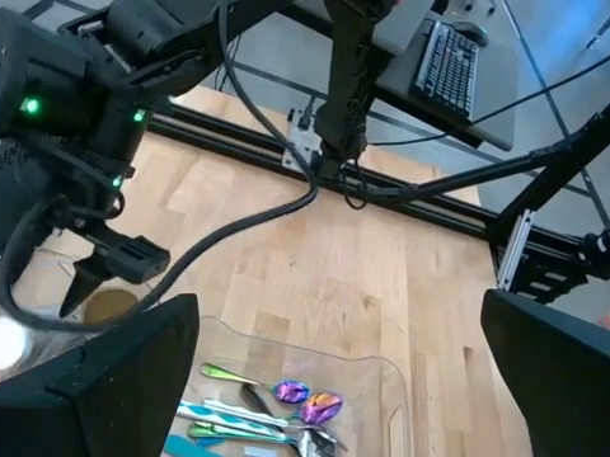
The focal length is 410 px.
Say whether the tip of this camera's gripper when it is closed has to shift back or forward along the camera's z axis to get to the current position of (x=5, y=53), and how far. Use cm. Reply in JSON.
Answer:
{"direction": "forward", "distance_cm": 12.9}

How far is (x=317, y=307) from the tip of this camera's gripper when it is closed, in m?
0.51

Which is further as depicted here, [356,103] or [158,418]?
[356,103]

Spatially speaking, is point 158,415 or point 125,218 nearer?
point 158,415

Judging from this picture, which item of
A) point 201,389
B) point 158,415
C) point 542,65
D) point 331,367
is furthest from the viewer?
point 542,65

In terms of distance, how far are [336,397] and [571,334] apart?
18.42 inches

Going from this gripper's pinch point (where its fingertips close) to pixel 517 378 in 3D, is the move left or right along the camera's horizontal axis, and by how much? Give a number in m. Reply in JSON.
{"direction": "right", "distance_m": 0.039}

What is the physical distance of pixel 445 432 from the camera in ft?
1.80

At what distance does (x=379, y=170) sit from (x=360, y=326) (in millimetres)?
361

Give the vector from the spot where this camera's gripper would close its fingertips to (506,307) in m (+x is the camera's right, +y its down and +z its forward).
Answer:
(0.038, -0.002, -0.014)

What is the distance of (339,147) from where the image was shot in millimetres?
721

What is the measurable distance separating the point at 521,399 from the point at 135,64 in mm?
317

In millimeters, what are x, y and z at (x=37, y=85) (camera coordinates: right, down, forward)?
(-166, -89, 252)

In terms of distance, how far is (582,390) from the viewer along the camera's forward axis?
0.241 ft

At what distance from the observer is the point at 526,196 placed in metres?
0.73

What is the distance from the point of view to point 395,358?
595mm

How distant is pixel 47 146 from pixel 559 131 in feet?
12.07

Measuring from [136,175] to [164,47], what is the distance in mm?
399

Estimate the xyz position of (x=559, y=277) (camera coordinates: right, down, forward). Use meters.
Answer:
(0.530, 0.102, 0.857)

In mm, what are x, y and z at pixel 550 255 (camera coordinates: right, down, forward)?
(497, 55, 834)

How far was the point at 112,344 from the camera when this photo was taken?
0.245 ft

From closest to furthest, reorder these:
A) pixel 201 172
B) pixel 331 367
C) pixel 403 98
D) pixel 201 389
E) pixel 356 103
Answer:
pixel 201 389 < pixel 331 367 < pixel 356 103 < pixel 201 172 < pixel 403 98

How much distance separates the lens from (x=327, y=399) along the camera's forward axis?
0.50 m

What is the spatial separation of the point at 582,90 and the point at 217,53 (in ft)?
14.49

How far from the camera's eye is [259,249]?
0.64 m

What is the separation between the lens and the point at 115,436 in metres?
0.07

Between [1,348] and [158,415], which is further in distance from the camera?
[1,348]
